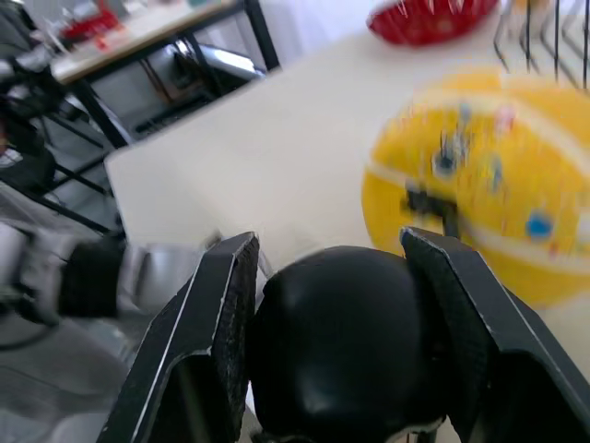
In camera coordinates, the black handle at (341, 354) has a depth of 6.7 cm.
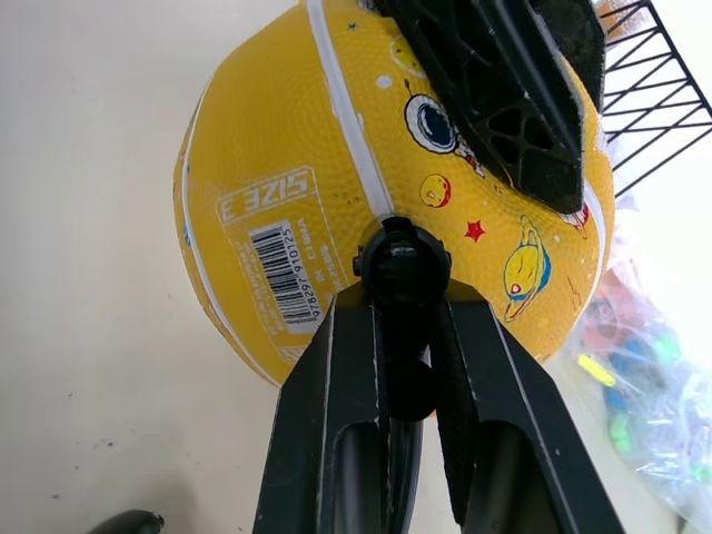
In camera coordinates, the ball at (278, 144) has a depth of 10.3 cm.
